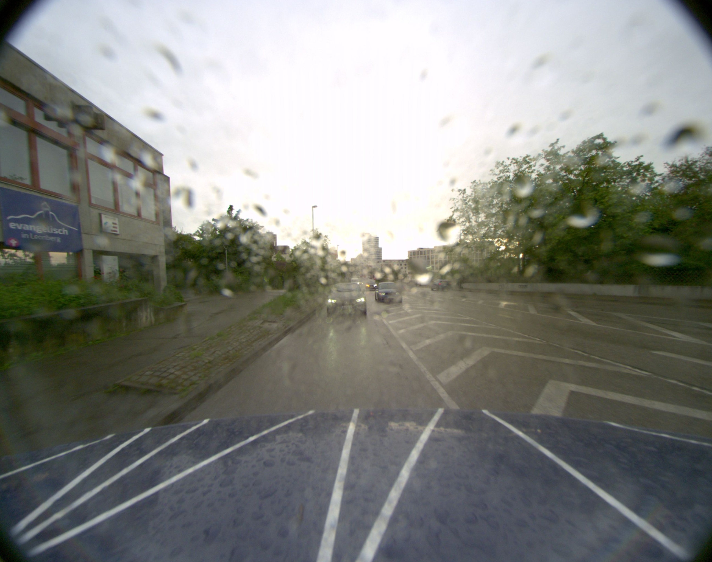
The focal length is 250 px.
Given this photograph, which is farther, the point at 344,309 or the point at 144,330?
the point at 344,309

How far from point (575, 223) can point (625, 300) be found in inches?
291

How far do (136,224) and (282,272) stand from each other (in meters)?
34.0

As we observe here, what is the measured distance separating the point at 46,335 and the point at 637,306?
68.0 ft

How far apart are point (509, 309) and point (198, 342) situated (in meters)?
13.2

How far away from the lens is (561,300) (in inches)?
653

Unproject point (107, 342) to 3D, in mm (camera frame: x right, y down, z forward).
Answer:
(-6013, 1404, 6020)

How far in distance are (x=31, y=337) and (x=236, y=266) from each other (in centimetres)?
1821

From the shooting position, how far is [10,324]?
4397 mm

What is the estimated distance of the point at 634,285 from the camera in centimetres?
1498

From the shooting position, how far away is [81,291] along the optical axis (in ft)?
19.7

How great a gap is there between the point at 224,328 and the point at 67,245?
5373 millimetres

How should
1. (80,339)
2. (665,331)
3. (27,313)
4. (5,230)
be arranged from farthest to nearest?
(665,331) → (5,230) → (80,339) → (27,313)

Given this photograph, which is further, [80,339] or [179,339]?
[179,339]

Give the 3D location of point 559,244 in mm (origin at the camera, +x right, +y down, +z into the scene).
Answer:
(16176, -3170, 20036)

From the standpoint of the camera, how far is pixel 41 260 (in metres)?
7.11

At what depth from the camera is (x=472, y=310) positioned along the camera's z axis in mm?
12550

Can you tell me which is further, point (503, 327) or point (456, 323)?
point (456, 323)

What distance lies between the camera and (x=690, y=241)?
11260 mm

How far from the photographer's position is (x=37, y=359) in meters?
4.53

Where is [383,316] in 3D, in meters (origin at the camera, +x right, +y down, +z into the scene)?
(1.16, 1.50, 11.38)

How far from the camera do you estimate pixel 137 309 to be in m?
7.01

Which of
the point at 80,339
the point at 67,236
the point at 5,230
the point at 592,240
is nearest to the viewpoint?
the point at 80,339
